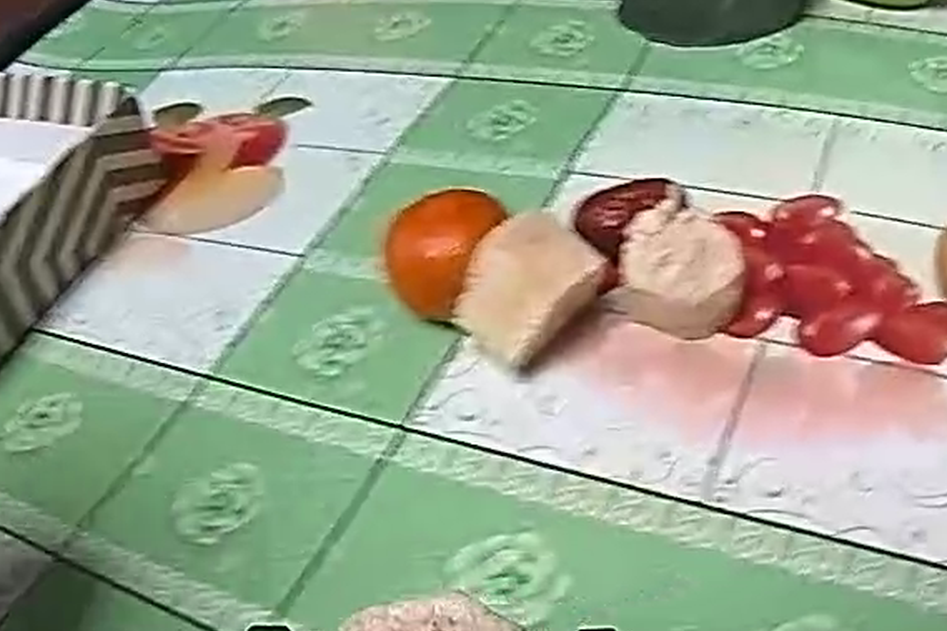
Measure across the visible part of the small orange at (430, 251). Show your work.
True size: about 3.0 cm
Endpoints: (402, 300), (466, 189)
Size in pixels = sqrt((466 - 402)^2 + (300 - 189)^2) = 128 px
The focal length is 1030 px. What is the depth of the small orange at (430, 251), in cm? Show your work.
Depth = focal length * true size / size in pixels = 1030 * 3.0 / 128 = 24.1 cm
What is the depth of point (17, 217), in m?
0.27
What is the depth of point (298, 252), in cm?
28.3
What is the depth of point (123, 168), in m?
0.31
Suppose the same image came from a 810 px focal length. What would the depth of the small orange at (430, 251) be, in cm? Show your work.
Depth = focal length * true size / size in pixels = 810 * 3.0 / 128 = 19.0 cm
